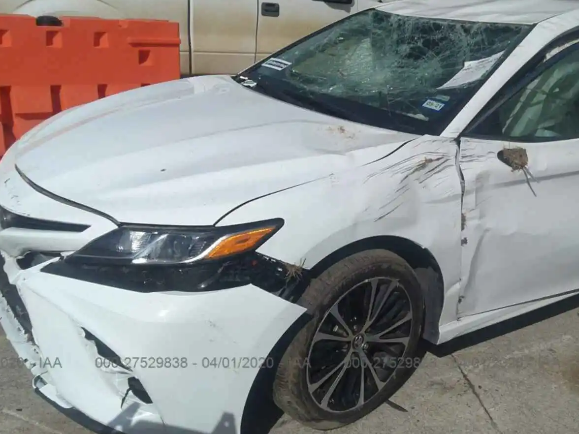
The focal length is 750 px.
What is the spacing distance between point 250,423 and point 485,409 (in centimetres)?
101

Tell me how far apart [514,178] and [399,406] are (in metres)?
1.10

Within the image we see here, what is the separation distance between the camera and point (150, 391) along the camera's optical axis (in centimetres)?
254

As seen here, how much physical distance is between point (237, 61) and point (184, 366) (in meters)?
5.94

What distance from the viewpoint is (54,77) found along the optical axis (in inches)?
231

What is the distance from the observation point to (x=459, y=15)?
12.5 feet

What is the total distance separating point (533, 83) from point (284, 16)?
5149 millimetres

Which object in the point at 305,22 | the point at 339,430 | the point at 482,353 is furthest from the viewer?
the point at 305,22

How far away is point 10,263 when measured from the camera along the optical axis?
9.29ft

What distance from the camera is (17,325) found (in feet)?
9.45

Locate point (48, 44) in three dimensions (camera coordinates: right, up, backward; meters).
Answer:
(-1.83, 1.32, -5.77)

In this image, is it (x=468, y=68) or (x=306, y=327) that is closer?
(x=306, y=327)

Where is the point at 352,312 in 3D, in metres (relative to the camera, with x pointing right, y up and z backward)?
(0.25, -0.37, -2.90)

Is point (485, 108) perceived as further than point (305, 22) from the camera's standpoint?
No

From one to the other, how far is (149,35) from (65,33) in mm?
701

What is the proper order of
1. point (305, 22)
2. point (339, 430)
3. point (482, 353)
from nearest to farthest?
point (339, 430)
point (482, 353)
point (305, 22)

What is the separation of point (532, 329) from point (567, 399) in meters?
0.62

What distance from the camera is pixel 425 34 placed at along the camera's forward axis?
377 centimetres

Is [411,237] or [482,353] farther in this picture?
[482,353]

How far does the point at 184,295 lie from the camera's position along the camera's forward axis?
2521 mm

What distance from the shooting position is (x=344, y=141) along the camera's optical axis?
9.78ft

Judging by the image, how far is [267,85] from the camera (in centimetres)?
385

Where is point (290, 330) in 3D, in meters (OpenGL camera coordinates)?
(0.00, -0.40, -2.68)
